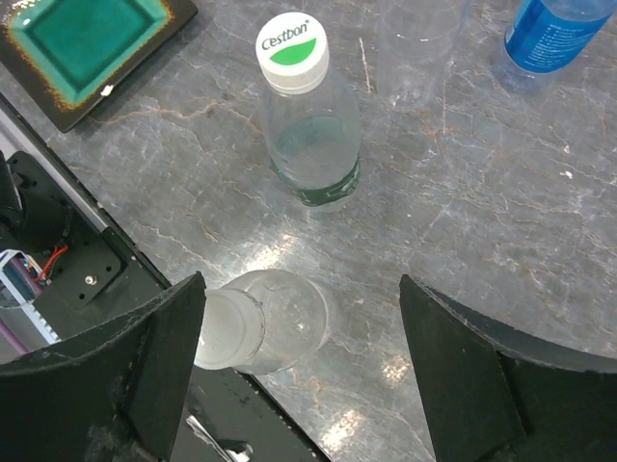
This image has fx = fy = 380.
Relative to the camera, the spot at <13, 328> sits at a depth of 40 cm.
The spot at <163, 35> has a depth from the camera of 42 cm.
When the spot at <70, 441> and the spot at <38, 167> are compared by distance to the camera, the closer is the spot at <70, 441>.
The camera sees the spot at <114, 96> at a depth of 44 cm.
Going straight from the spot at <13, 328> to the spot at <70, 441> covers 44 cm.
